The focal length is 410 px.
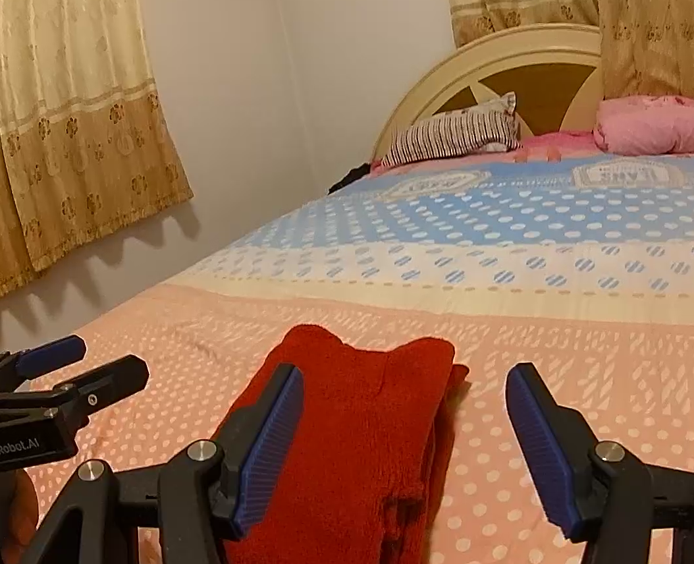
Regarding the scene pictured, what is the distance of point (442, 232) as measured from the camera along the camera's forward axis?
0.774 metres

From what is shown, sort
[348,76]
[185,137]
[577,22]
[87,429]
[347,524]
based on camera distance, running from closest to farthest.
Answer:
[347,524], [87,429], [577,22], [185,137], [348,76]

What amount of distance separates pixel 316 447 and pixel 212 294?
1.887 ft

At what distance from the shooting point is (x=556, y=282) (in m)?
0.483

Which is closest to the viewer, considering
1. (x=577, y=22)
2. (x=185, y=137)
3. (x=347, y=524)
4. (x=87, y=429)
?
(x=347, y=524)

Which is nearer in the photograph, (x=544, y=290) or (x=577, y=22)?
(x=544, y=290)

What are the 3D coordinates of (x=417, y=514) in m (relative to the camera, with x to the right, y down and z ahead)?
(0.038, 0.142, 0.215)

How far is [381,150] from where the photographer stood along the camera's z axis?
2.179 meters

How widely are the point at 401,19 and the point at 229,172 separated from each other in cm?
122.6

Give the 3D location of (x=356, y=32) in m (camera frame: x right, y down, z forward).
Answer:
(0.013, -1.396, 1.971)

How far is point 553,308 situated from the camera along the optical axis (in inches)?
17.19

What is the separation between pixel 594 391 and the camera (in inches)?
11.50

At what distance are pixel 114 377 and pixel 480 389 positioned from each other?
0.299 m

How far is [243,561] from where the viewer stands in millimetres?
203

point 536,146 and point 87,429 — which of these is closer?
point 87,429

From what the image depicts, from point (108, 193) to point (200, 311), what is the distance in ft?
3.875

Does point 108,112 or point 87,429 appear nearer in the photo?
point 87,429

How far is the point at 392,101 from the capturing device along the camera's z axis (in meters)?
2.043

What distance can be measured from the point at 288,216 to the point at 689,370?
3.955 ft

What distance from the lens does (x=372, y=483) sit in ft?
0.728

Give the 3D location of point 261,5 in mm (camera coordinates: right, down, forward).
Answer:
(-589, -1680, 2040)

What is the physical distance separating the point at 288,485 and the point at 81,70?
1.830m

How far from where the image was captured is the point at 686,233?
478 millimetres
